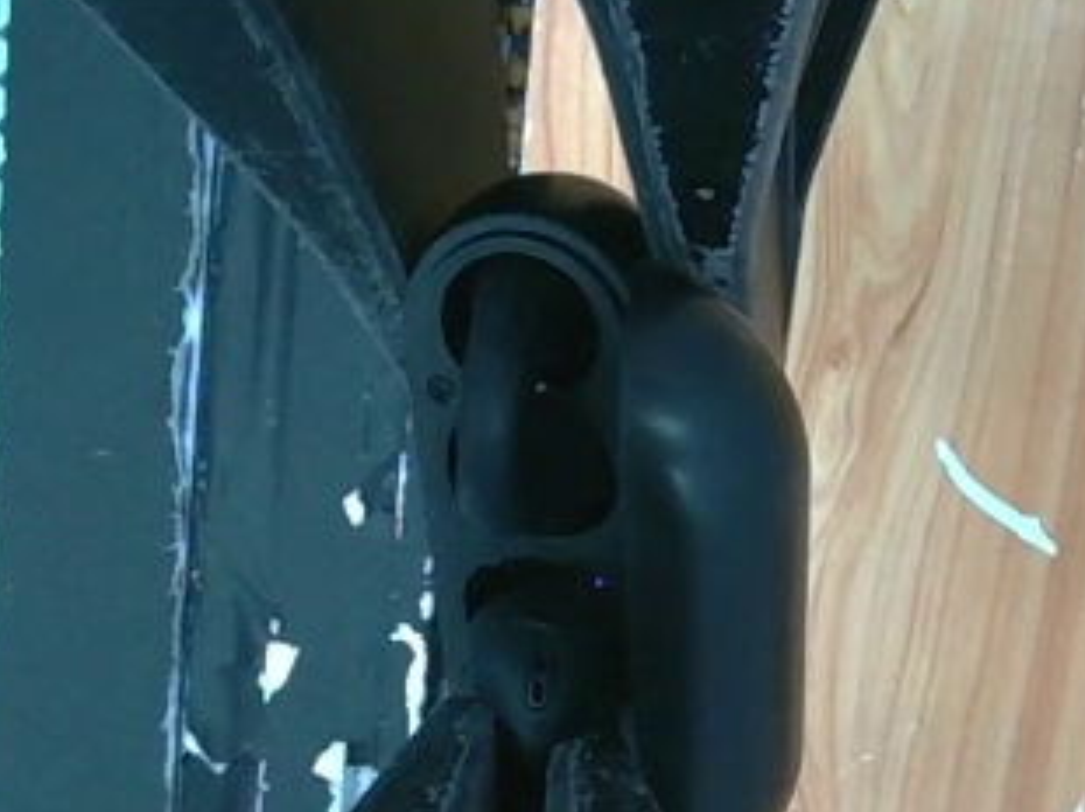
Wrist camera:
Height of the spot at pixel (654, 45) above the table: 0.22 m
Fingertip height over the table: 0.19 m
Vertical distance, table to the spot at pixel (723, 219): 0.20 m
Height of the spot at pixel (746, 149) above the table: 0.21 m
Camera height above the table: 0.33 m
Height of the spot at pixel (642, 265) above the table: 0.20 m
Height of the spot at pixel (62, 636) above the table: 0.00 m
